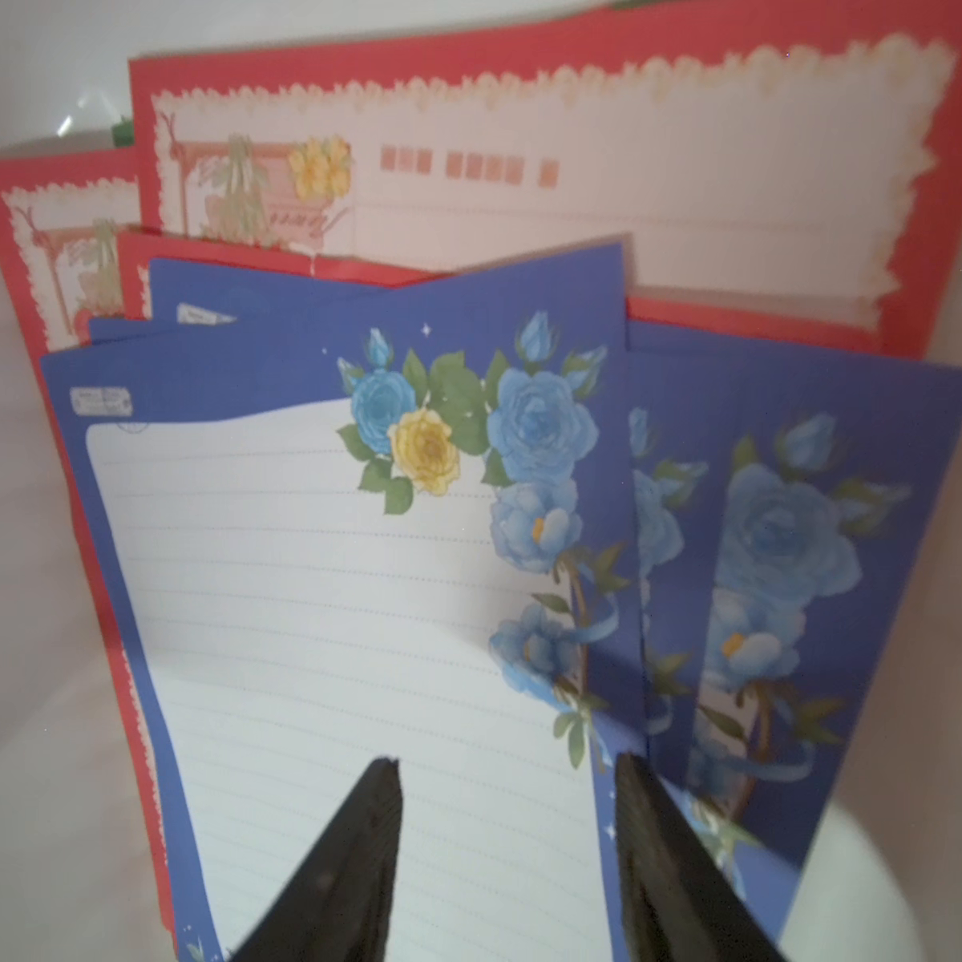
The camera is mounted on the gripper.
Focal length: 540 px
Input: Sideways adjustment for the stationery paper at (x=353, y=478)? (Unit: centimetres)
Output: 4 cm left.
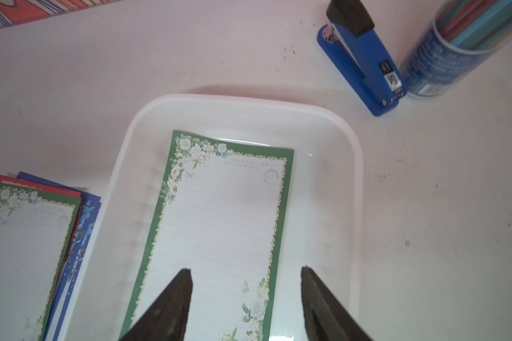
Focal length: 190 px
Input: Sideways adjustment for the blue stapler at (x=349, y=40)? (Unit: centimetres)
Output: 13 cm right.
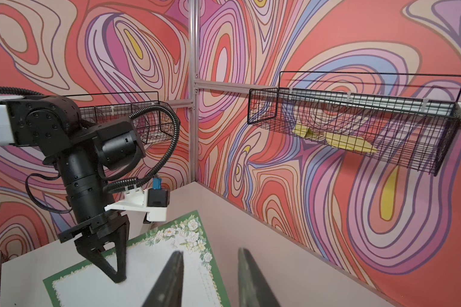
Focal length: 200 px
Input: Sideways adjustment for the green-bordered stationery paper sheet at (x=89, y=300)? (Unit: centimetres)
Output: 19 cm left.
